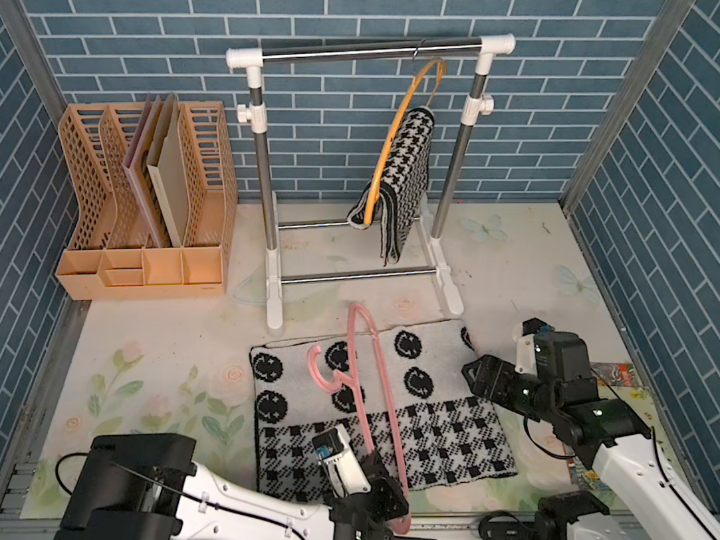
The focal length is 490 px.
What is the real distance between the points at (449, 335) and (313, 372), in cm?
35.5
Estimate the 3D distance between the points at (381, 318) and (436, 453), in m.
0.287
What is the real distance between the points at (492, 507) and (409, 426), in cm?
17.6
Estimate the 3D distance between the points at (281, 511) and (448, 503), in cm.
43.5
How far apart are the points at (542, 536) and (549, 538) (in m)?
0.012
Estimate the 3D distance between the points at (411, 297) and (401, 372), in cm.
18.9
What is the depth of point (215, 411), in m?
0.897
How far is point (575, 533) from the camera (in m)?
0.629
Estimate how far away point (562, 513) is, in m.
0.654
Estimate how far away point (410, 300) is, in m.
1.050
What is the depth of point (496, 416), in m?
0.870
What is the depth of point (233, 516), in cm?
44.4
